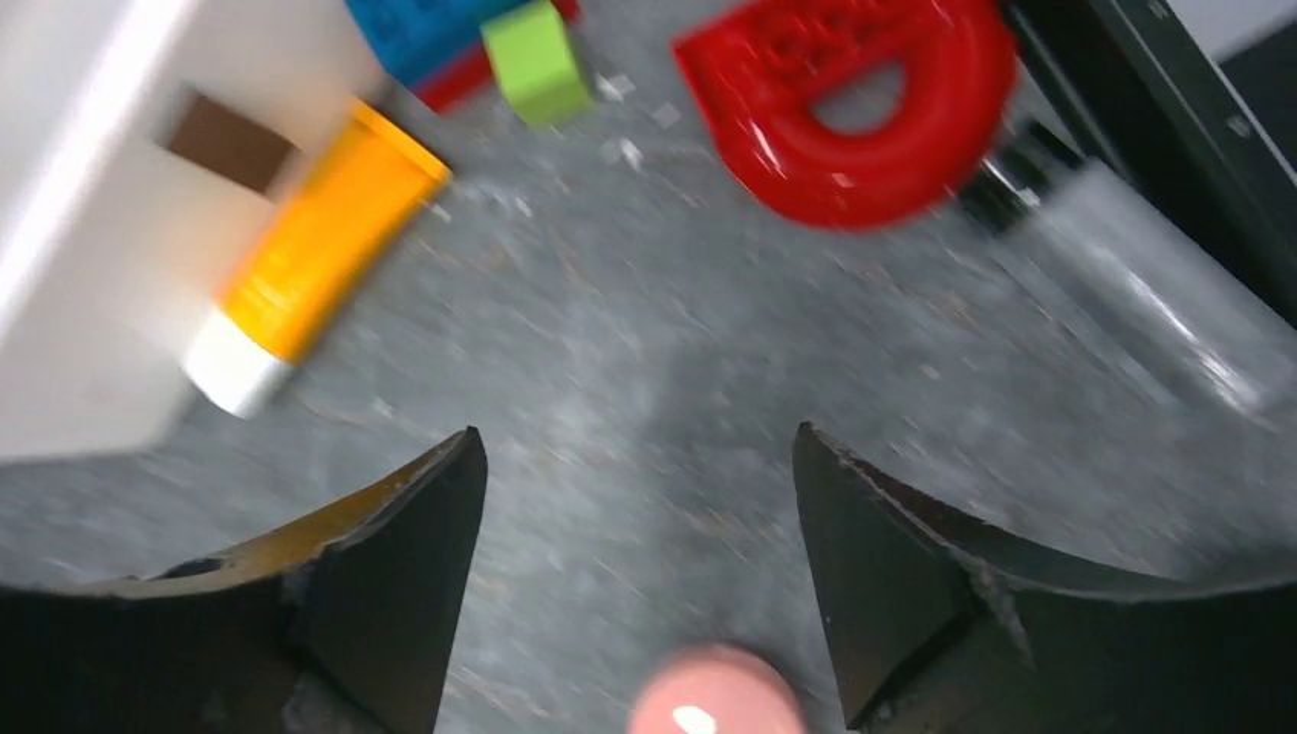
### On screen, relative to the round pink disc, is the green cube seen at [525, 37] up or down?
up

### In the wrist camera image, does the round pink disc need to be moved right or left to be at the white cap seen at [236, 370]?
left

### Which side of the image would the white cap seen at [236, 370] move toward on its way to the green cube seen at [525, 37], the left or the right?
right

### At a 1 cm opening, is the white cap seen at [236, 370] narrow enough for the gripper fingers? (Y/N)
N.

